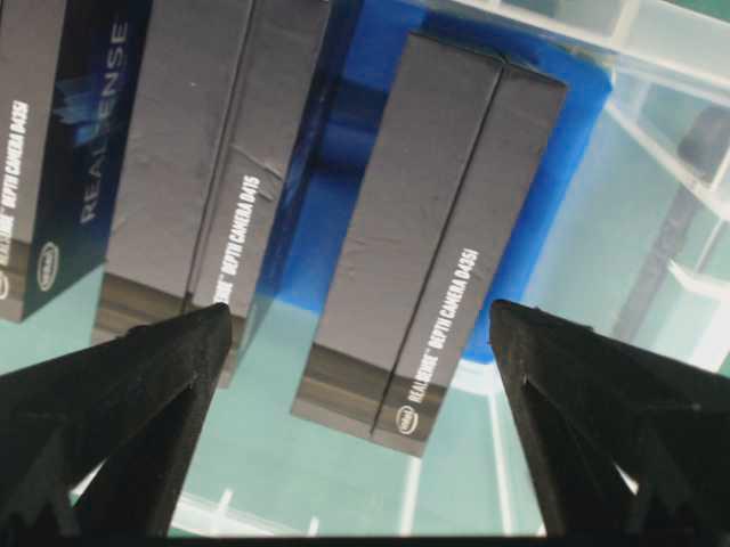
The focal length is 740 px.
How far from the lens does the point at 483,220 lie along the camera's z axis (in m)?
0.244

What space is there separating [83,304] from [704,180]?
0.929 ft

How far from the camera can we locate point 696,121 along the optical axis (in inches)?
8.40

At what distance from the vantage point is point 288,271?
369 millimetres

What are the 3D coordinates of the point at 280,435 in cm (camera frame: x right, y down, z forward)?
(-3.4, 6.3, 31.0)

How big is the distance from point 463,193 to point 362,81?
0.116 meters

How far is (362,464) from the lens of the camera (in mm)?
310

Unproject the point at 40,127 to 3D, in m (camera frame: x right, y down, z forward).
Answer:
(-0.112, -0.055, 0.259)

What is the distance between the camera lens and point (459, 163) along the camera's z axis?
23.9 centimetres

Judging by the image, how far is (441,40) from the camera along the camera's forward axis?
229 mm

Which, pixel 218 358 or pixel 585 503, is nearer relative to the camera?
pixel 585 503

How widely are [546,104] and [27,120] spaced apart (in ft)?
0.576

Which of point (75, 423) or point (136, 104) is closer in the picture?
point (75, 423)

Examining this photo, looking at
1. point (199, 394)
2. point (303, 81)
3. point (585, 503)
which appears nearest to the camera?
point (585, 503)

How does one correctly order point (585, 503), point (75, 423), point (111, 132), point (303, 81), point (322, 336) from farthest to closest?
point (111, 132)
point (322, 336)
point (303, 81)
point (585, 503)
point (75, 423)

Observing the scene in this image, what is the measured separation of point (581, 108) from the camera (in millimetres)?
301

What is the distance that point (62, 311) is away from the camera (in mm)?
357

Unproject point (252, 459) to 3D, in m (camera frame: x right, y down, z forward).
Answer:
(-0.043, 0.070, 0.294)

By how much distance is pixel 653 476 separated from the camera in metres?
0.090

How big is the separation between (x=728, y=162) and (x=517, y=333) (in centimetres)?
8.9

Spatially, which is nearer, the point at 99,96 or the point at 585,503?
the point at 585,503

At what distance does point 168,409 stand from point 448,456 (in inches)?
8.46

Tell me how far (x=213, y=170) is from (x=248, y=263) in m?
0.035
